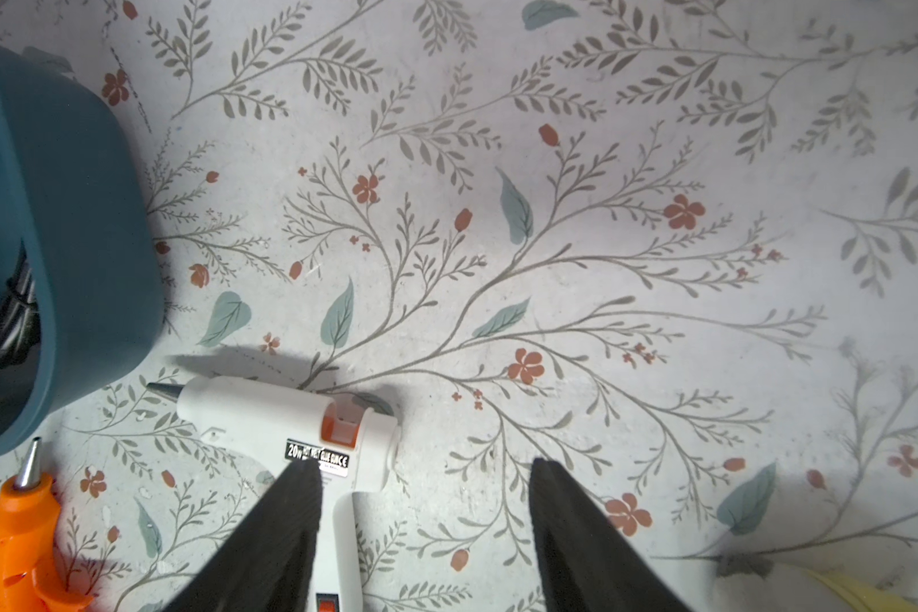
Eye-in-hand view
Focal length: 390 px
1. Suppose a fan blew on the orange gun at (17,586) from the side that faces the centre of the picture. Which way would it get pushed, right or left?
left
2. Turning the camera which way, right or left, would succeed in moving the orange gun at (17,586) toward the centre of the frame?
left
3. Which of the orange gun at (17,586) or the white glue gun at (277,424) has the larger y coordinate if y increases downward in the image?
the orange gun
